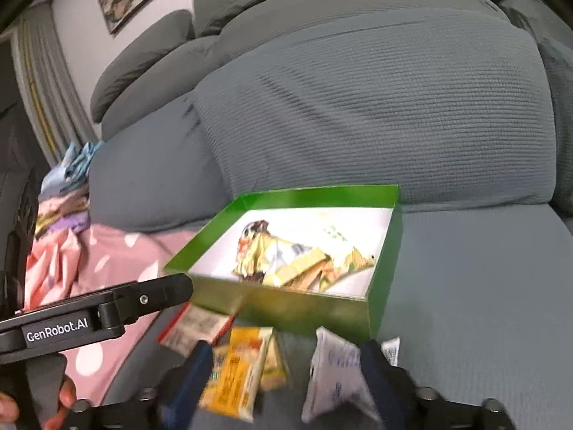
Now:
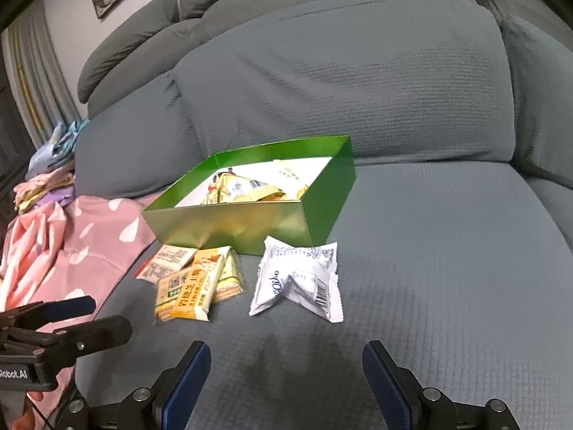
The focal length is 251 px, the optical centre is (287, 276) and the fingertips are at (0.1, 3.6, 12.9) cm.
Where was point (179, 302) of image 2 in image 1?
[218, 398]
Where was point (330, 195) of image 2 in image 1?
[387, 268]
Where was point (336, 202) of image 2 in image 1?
[389, 270]
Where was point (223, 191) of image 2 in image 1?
[261, 259]
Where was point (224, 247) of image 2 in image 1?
[266, 329]
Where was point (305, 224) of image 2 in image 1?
[366, 318]
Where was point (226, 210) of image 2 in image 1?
[270, 291]
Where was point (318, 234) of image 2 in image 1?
[376, 320]
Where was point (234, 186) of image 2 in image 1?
[275, 255]
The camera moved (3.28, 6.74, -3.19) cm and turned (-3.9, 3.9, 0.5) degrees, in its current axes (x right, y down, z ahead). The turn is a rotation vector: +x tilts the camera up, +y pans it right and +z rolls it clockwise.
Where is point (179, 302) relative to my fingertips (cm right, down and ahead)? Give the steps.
Same point in image 1: (218, 398)
Lens distortion: too large to triangulate
Depth ≈ 22.7 cm
Right of the camera ≈ -10.5 cm
Down from the camera ≈ 2.5 cm
From the fingertips = (right, down, depth) - fingertips = (-10.5, 2.5, 22.7) - (0.1, 3.6, 12.9) = (-10.6, -1.1, 9.8) cm
Between the fingers? no
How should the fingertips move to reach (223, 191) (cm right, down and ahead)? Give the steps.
Same point in image 1: (261, 259)
Lens distortion: too large to triangulate
Depth ≈ 28.5 cm
Right of the camera ≈ -7.7 cm
Down from the camera ≈ -10.3 cm
From the fingertips = (right, down, depth) - fingertips = (-7.7, -10.3, 28.5) - (0.1, 3.6, 12.9) = (-7.8, -13.9, 15.6) cm
Between the fingers? no
